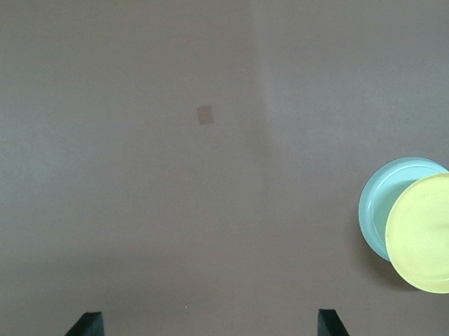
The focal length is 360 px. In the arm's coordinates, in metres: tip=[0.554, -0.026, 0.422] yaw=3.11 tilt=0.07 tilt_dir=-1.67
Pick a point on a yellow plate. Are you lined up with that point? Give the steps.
Yellow plate: pixel (444, 231)
Spot straight below the gripper: (228, 213)
Offset right in the picture ≈ 0.302 m
Offset up in the picture ≈ -0.021 m
Picture right, in the arm's axes = (cos(yaw), sin(yaw)) = (cos(3.11), sin(3.11)) = (-1.000, 0.032)
Picture up, in the arm's axes = (-sin(yaw), cos(yaw)) = (-0.032, -1.000)
Move = offset right × picture right + offset up × picture up = 0.302 × (-1.000, 0.032) + (-0.021) × (-0.032, -1.000) = (-0.301, 0.031) m
Goal = tip + move = (0.554, -0.026) + (-0.301, 0.031) = (0.253, 0.005) m
Distance to move = √((-0.301)² + 0.031²) = 0.303 m
Lined up (within 0.02 m)? 0.303 ≥ 0.02, so no
